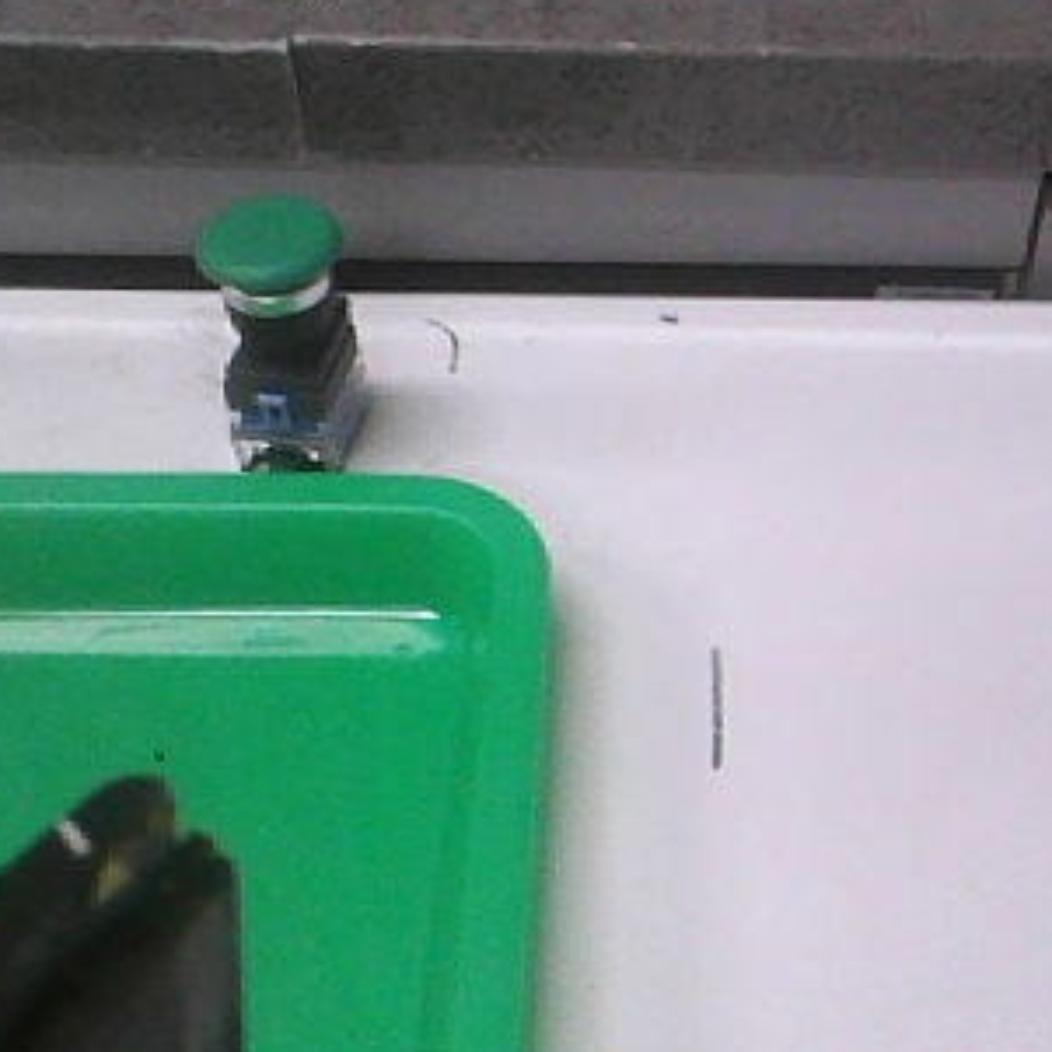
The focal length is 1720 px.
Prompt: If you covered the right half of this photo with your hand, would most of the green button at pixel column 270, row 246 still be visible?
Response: yes

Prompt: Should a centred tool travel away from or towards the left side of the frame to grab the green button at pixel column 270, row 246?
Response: towards

